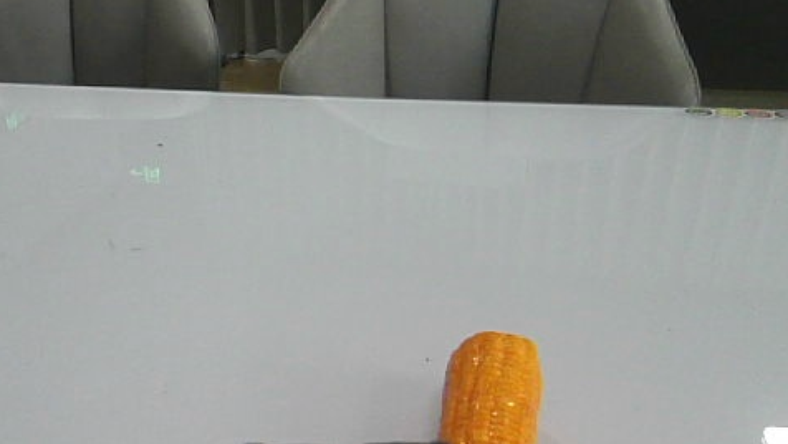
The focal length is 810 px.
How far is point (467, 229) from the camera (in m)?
0.588
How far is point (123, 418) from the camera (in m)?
0.402
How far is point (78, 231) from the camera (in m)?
0.594
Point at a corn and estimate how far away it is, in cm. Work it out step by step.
Position in the image: (492, 419)
Opposite edges: (441, 426), (536, 436)
Size in the image = √((536 − 441)² + (436 − 426)²) = 96 px
Real size ≈ 3.9 cm
Depth = focal length × real size ÷ size in the image = 810 × 3.9 ÷ 96 = 32.9 cm
